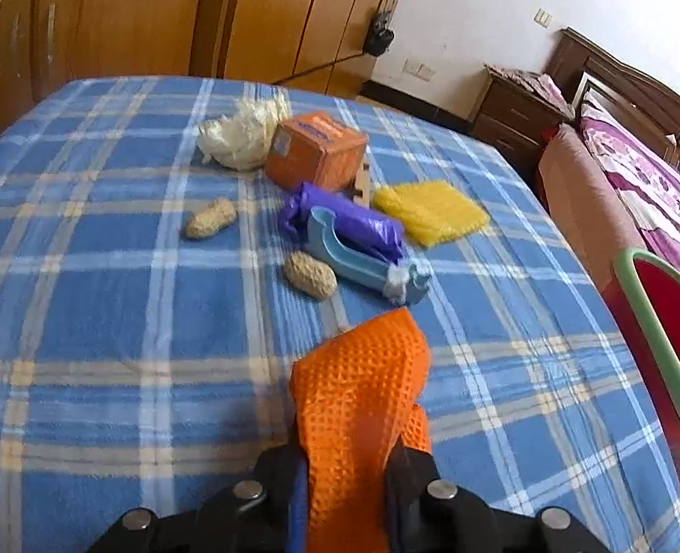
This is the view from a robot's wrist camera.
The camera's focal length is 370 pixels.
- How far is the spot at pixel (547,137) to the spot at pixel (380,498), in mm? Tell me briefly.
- The distance from the spot at pixel (547,137) to the spot at pixel (380,498) is 2020 mm.
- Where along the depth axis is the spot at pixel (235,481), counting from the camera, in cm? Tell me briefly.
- The spot at pixel (235,481) has a depth from the camera of 11.6 cm.
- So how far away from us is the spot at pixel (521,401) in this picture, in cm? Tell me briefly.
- The distance from the camera to the spot at pixel (521,401) is 17.6 cm.
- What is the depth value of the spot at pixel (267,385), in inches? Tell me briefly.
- From the viewpoint of this photo, the spot at pixel (267,385) is 5.8 in away.
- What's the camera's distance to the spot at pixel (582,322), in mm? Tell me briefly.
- The estimated depth of the spot at pixel (582,322) from the camera is 244 mm.
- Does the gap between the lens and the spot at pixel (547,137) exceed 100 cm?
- yes
